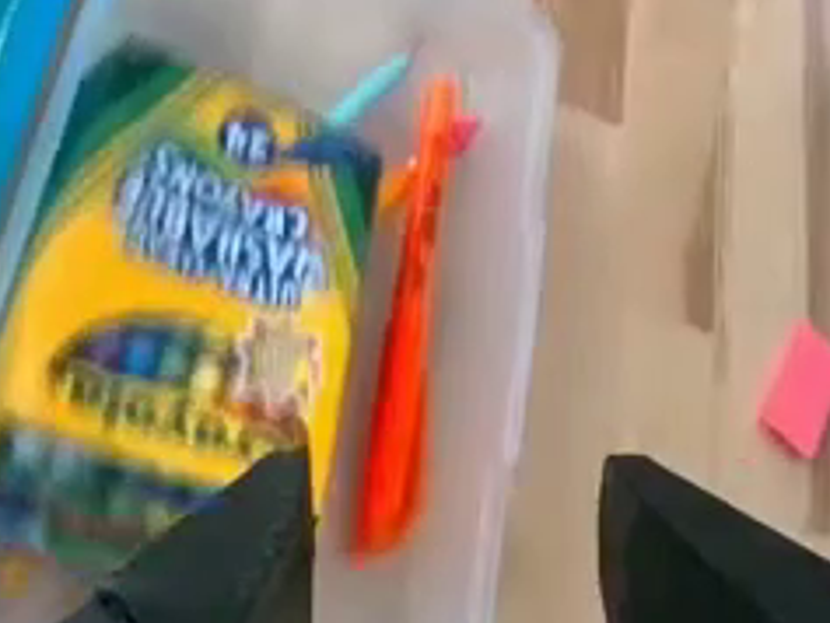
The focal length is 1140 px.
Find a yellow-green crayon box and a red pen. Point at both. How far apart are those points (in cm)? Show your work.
Yellow-green crayon box: pixel (162, 274), depth ≈ 24.7 cm
Red pen: pixel (411, 306), depth ≈ 30.5 cm
Gap in the image plane ≈ 5.6 cm
Depth gap = 30.5 − 24.7 = 5.8 cm
Distance = √(gap in the image plane² + depth gap²) = √(5.6² + 5.8²) = 8.1 cm
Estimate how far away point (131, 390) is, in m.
0.235
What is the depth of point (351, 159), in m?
0.280
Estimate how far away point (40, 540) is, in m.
0.230
